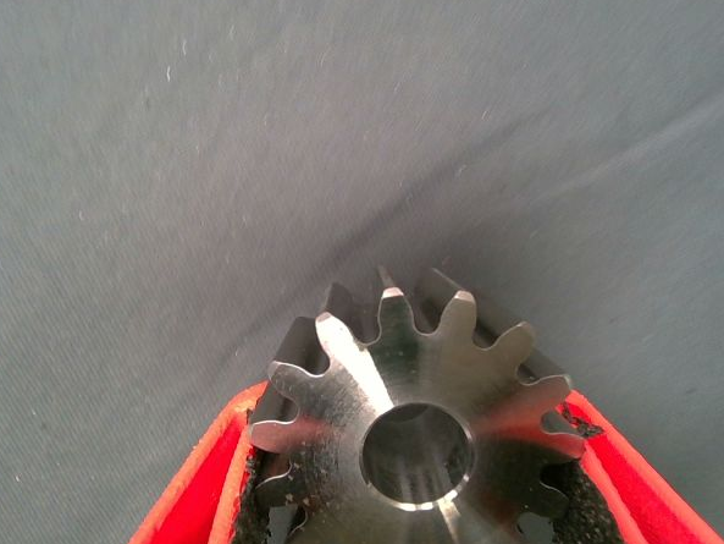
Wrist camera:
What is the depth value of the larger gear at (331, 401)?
About 2.7 inches from the camera.
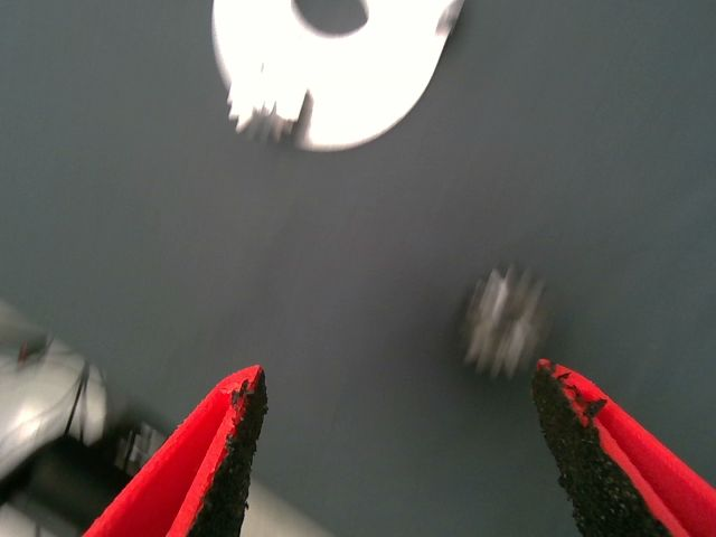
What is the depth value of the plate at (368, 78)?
About 9.5 inches from the camera.
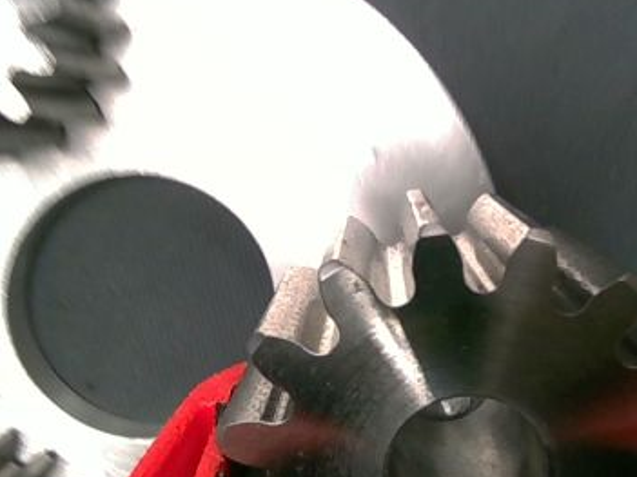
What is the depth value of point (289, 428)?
About 2.8 inches from the camera.
